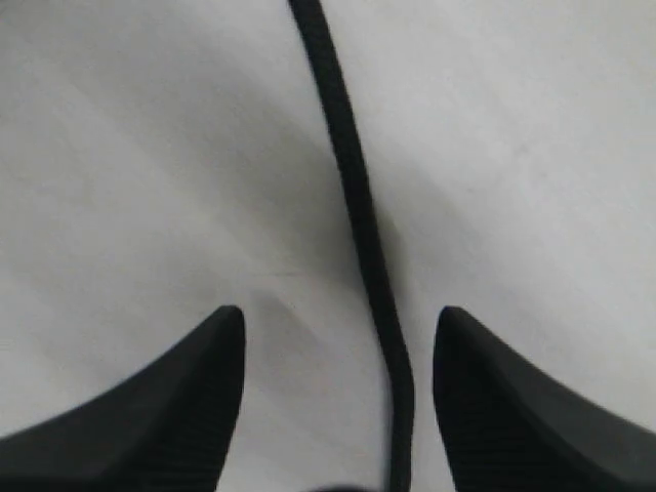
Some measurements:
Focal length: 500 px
Input: Can you tell if the surface at column 356, row 83 is more than 20 centimetres away from the camera? Write 1 for yes and 0 for no.
Output: 0
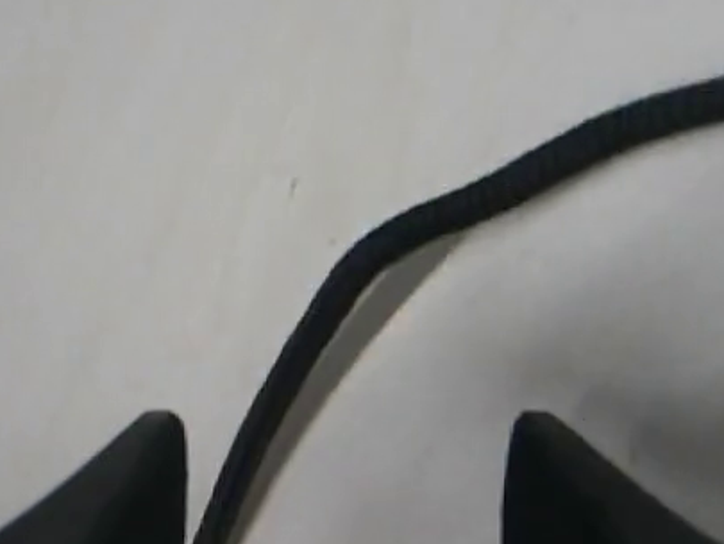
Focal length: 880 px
Input: Can you tell if the surface at column 24, row 204 is more than 10 centimetres away from the camera? Write 1 for yes and 0 for no.
Output: 1
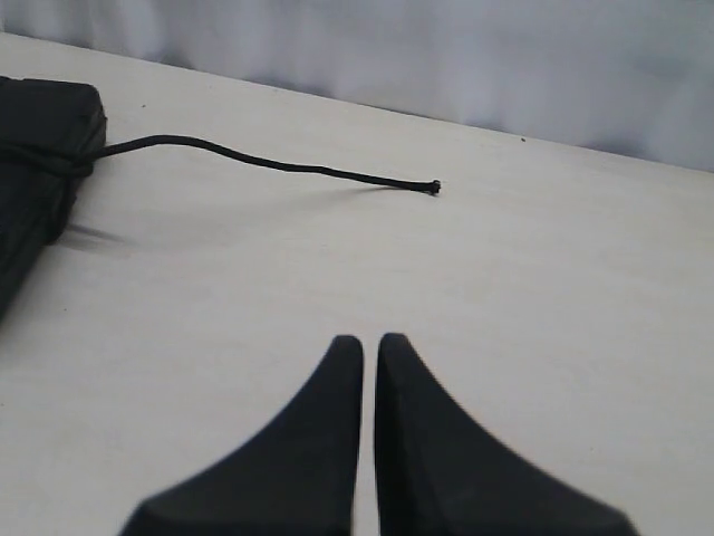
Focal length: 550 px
Input: Can you tell if the surface at column 587, row 126 is more than 30 centimetres away from the camera? Write 1 for yes and 0 for no.
Output: 1
